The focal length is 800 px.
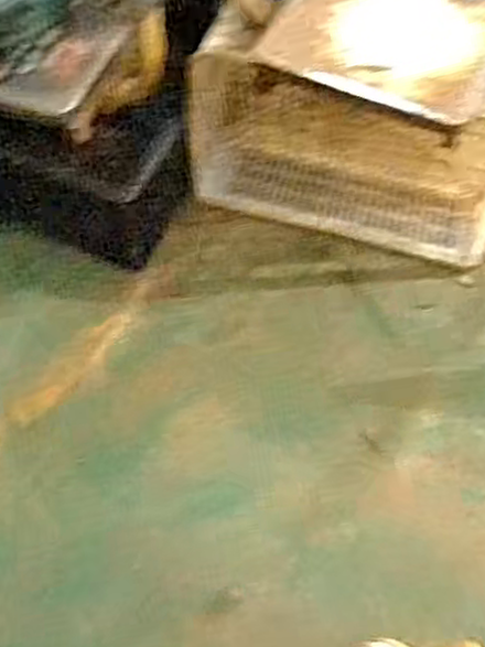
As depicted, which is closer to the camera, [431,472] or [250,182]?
[431,472]

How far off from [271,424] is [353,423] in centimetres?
15.2

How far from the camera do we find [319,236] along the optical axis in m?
1.687

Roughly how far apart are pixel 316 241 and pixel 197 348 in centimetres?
35.1

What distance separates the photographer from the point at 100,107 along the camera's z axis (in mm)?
1527

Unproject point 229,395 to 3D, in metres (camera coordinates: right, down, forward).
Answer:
(-0.026, 0.134, 1.529)

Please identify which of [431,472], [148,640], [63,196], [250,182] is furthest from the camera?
[250,182]

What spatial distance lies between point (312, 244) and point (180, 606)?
0.764 metres

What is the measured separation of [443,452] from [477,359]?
0.209 metres

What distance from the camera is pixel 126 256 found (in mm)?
1668

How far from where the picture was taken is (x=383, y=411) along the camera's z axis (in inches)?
60.48

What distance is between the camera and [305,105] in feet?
5.489

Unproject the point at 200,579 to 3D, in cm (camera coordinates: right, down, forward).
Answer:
(-7.3, 42.3, 135.8)

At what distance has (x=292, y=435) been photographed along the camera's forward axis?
59.37 inches

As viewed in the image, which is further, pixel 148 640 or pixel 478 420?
pixel 478 420

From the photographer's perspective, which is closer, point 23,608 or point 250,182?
point 23,608

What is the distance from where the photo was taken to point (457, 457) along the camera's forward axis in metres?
1.500

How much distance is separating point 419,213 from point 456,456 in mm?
551

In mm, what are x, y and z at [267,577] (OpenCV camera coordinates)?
(38, 418, 1366)

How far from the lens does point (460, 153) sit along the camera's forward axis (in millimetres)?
1675

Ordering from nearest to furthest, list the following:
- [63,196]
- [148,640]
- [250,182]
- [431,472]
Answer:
[148,640] → [431,472] → [63,196] → [250,182]

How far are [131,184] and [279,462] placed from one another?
0.628 meters

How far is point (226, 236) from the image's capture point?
168.9 cm
